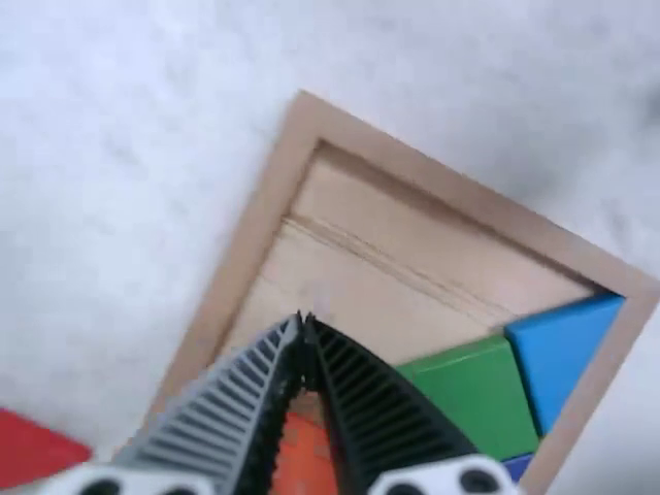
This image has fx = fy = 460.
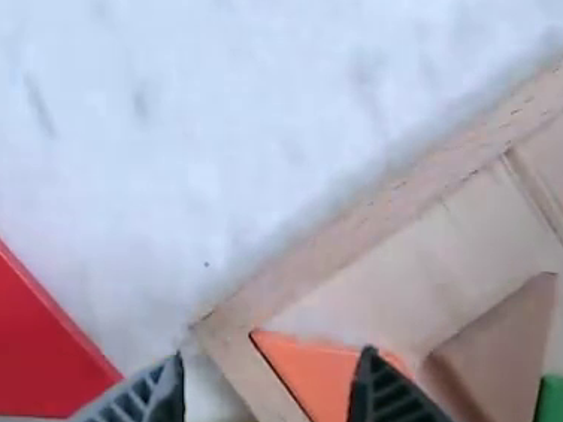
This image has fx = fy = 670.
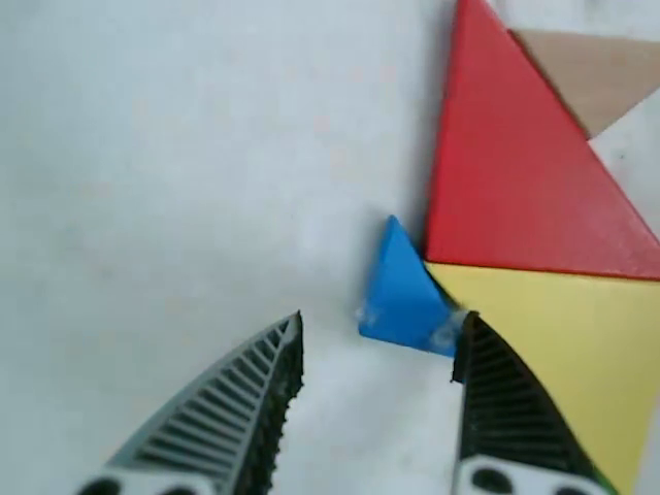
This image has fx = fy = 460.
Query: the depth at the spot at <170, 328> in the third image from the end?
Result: 15.0 cm
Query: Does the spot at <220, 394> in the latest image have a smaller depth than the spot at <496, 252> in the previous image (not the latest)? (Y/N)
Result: Y
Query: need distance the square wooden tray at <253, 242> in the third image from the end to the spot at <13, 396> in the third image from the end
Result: 9.5 cm
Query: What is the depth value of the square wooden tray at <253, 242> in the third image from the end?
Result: 14.5 cm
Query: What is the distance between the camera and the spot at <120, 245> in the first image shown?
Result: 14.6 cm
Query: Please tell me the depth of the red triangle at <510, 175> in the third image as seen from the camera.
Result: 11.7 cm
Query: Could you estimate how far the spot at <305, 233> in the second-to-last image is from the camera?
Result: 16.6 cm
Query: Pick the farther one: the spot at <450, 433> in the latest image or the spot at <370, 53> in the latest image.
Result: the spot at <450, 433> in the latest image
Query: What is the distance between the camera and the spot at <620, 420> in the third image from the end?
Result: 15.6 cm
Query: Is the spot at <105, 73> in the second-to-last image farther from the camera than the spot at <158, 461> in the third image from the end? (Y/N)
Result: Y
